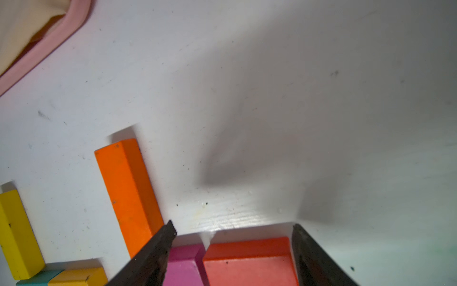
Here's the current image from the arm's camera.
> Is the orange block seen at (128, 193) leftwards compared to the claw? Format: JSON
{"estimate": true}
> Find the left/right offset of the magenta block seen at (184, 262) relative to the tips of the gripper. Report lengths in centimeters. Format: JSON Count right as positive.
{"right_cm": -3.3}
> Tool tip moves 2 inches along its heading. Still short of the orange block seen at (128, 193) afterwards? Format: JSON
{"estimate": false}
